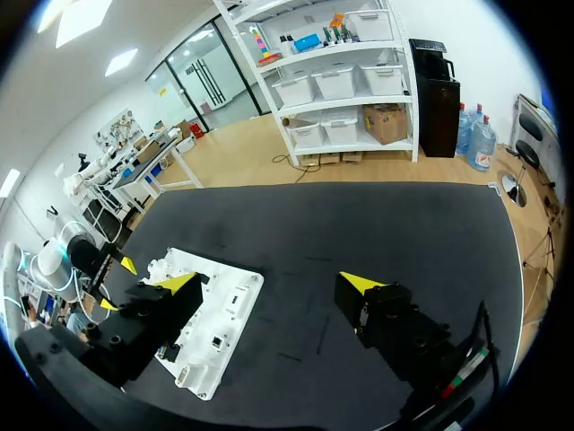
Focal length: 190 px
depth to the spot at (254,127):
2.79 meters.
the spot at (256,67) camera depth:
1.10 meters.
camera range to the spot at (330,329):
0.21 meters.
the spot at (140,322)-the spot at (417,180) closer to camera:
The spot at (140,322).
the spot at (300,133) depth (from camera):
1.46 meters.
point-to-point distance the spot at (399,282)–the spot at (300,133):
1.45 meters.
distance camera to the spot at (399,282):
0.21 meters.
